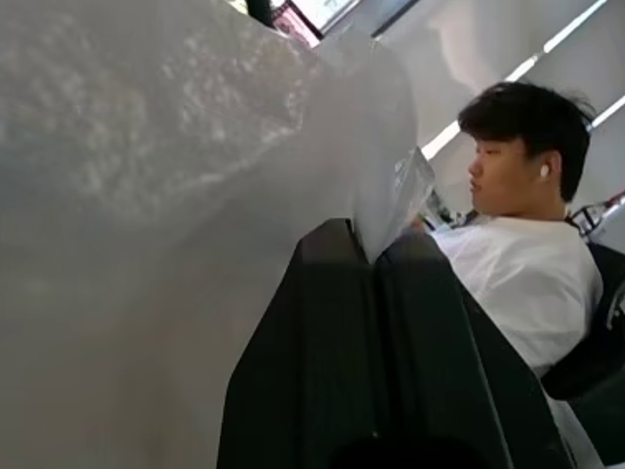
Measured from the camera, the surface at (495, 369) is 6.9 cm away.
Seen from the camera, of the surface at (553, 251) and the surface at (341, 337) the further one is the surface at (553, 251).
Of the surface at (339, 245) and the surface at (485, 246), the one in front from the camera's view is the surface at (339, 245).
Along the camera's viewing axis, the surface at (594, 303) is 99.6 cm out.
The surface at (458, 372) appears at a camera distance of 6.7 cm.
